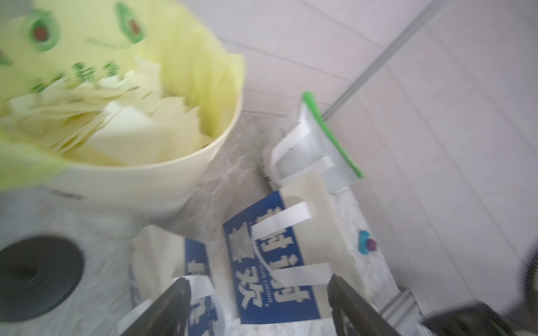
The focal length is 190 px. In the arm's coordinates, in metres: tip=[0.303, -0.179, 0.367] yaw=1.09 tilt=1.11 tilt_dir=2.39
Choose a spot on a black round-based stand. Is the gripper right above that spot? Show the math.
Black round-based stand: pixel (42, 264)
Going straight down, the gripper lands at: (174, 298)
Error right in the image ≈ -0.202 m
Error up in the image ≈ 0.040 m
Image right, in the arm's axes = (cos(yaw), sin(yaw)) = (cos(1.09), sin(1.09)) = (0.462, 0.887)
Image up, in the arm's axes = (-sin(yaw), cos(yaw)) = (-0.887, 0.462)
Move = error right × image right + error up × image up = -0.202 × (0.462, 0.887) + 0.040 × (-0.887, 0.462) = (-0.129, -0.161) m
New position = tip + move = (0.303, -0.179) + (-0.129, -0.161) = (0.174, -0.340) m
Distance to move = √((-0.129)² + (-0.161)²) = 0.206 m
Lined up (within 0.02 m)? 0.206 ≥ 0.02, so no
